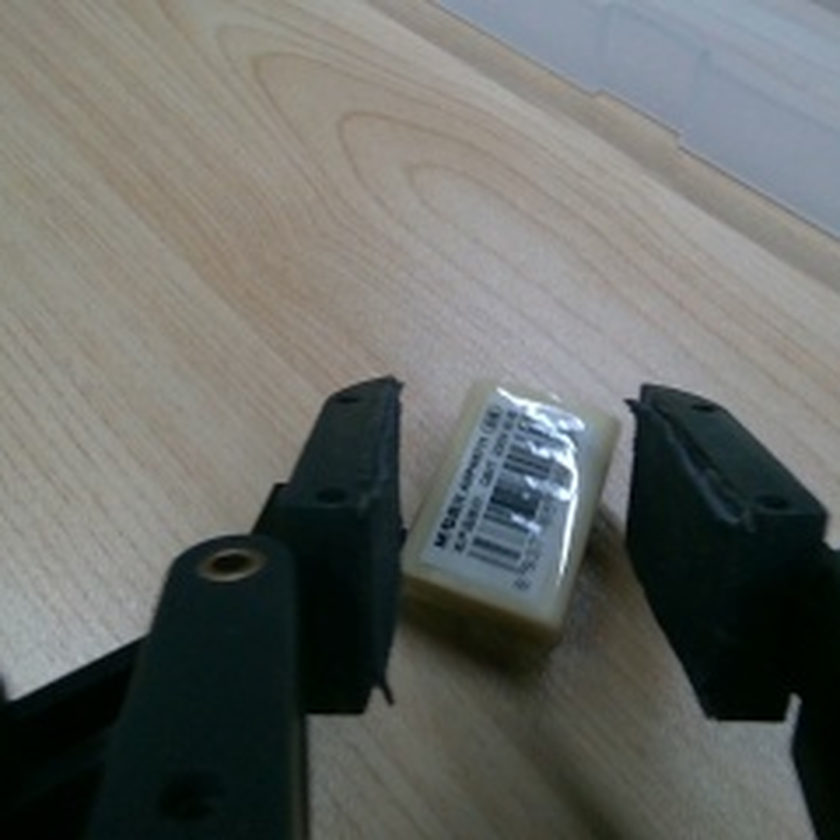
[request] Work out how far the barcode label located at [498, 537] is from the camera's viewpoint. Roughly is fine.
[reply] 9 centimeters
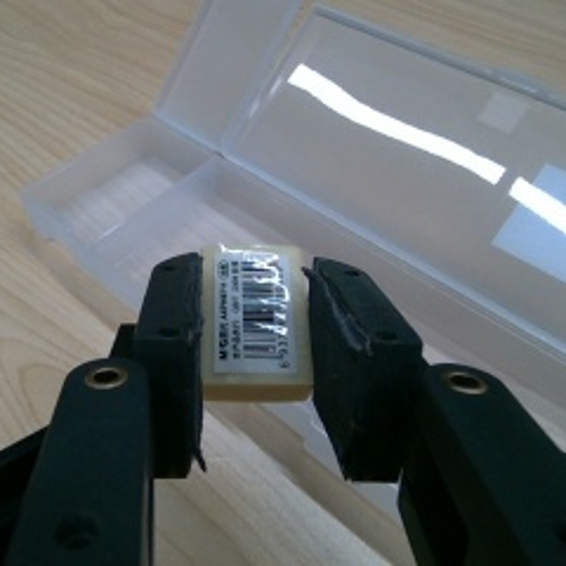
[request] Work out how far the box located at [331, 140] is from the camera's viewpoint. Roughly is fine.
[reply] 20 centimeters
